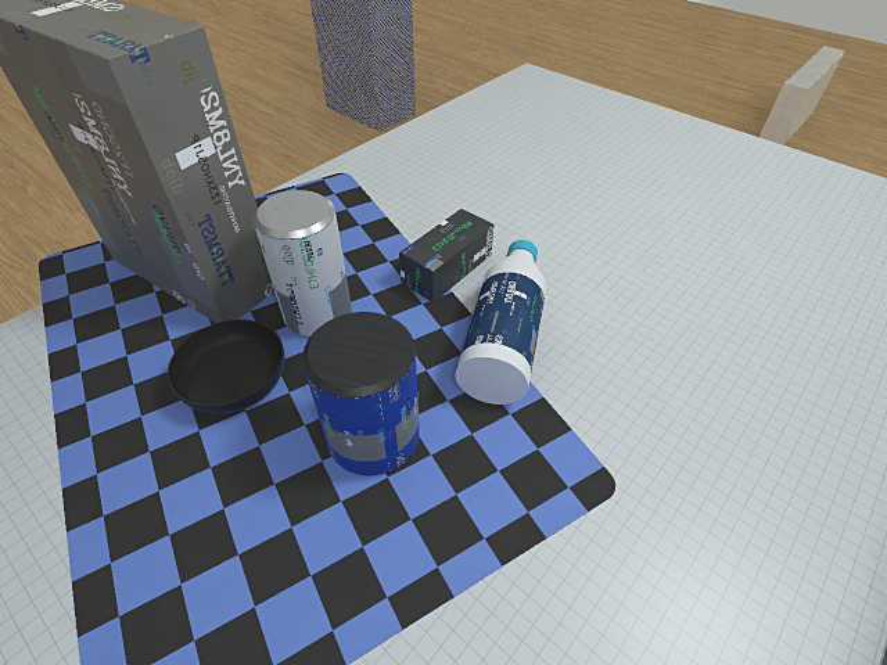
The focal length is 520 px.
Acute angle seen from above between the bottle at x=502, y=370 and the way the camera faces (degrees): 14
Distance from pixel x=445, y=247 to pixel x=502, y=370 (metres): 0.165
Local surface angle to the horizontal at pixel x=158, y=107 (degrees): 90
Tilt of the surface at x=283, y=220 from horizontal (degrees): 0
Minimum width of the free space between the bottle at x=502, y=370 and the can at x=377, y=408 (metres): 0.040
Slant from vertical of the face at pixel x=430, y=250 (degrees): 90
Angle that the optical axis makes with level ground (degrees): 48
